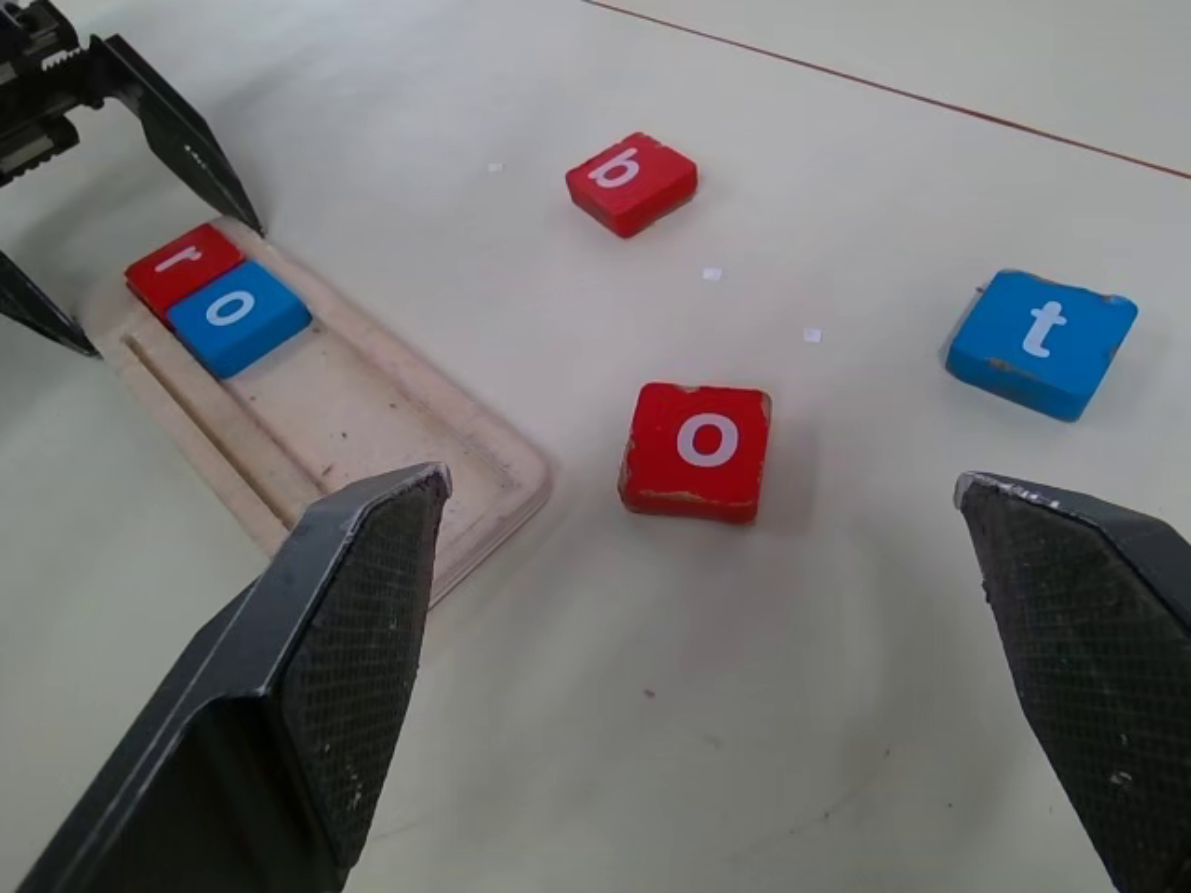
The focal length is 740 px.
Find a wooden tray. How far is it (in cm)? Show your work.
Position in the image: (341, 408)
Edges: (231, 509), (377, 323)
Size in the image = √((377 - 231)² + (509 - 323)²) = 236 px
True size ≈ 6.4 cm
Depth = focal length · true size / size in the image = 740 · 6.4 / 236 = 20.1 cm
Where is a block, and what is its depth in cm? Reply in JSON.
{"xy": [1035, 343], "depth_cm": 16.1}
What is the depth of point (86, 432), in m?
0.200
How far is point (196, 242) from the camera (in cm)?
23.5
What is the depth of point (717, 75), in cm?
24.7
